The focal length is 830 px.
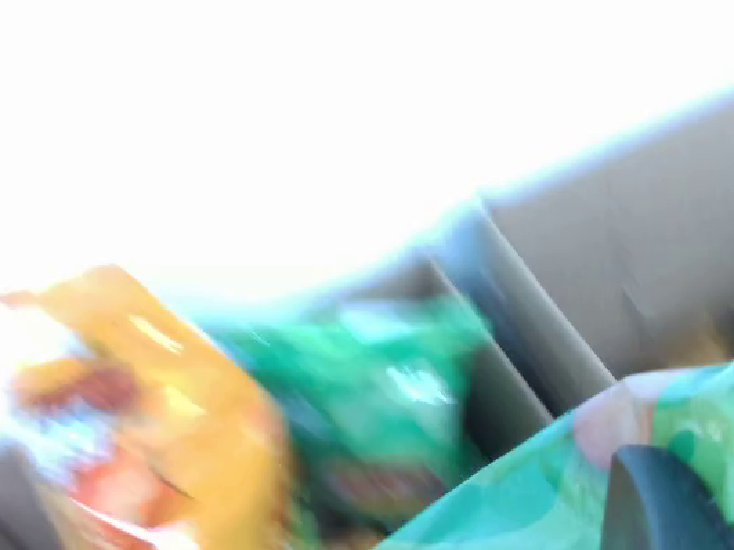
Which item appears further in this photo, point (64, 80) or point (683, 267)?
point (683, 267)

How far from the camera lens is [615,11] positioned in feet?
1.60

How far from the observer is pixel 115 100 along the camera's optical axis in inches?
16.72

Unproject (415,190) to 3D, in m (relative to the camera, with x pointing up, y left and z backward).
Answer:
(0.052, -0.029, -0.510)

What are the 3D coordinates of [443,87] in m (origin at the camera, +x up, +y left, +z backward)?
(0.106, -0.043, -0.477)

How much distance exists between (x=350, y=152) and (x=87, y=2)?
6.24 inches

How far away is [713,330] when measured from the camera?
61.0 cm

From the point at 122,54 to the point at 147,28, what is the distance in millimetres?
18

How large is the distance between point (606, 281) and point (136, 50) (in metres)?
0.32

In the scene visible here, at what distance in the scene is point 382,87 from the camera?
46.5 centimetres

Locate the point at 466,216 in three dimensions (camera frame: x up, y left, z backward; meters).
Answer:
(0.034, -0.058, -0.489)

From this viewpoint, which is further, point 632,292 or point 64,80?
point 632,292

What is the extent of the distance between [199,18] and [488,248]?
0.19 meters

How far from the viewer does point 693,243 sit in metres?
0.56

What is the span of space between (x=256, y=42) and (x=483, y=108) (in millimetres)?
141

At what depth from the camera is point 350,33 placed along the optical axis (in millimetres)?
442

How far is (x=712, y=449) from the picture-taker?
0.10 m

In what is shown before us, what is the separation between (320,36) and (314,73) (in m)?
0.02

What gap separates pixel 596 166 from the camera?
0.49 m

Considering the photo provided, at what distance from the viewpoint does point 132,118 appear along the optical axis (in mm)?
432
